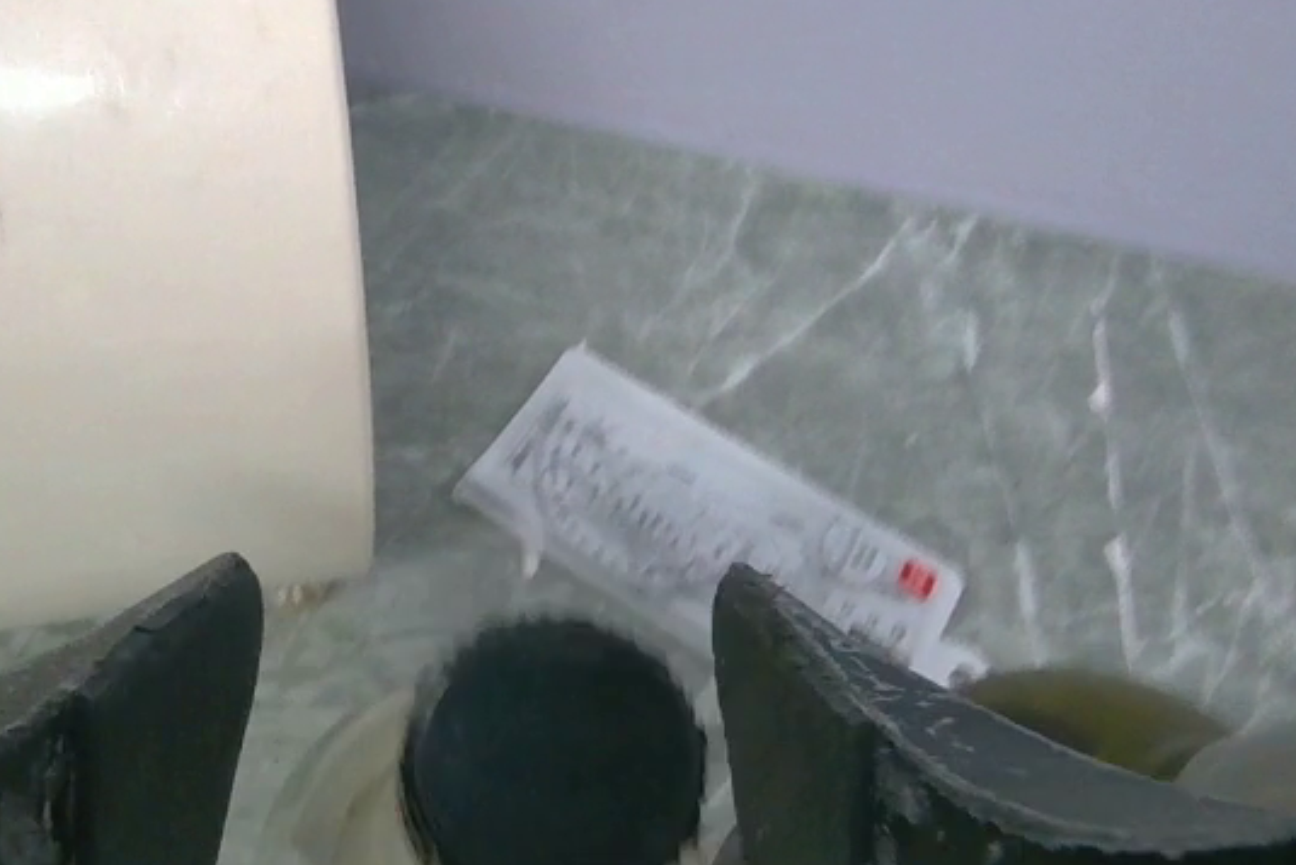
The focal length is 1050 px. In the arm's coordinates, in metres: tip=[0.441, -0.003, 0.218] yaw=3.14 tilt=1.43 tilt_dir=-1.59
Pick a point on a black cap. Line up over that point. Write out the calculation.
Black cap: at (555, 749)
Spot straight below the gripper: (438, 853)
Gap right in the image ~ 0.004 m
Gap up in the image ~ -0.036 m (as if seen from straight overhead; perspective puts the point's pixel above the landing spot)
Image right, in the arm's axes = (cos(yaw), sin(yaw)) = (cos(3.14), sin(3.14)) = (-1.000, 0.002)
Image up, in the arm's axes = (-sin(yaw), cos(yaw)) = (-0.002, -1.000)
Move = gap right * image right + gap up * image up = 0.004 * (-1.000, 0.002) + (-0.036) * (-0.002, -1.000) = (-0.004, 0.036) m
Target = tip + move = (0.441, -0.003) + (-0.004, 0.036) = (0.437, 0.033) m
Distance to move = sqrt((-0.004)**2 + 0.036**2) = 0.036 m
Lined up already (within 0.02 m)? 0.036 >= 0.02, so no
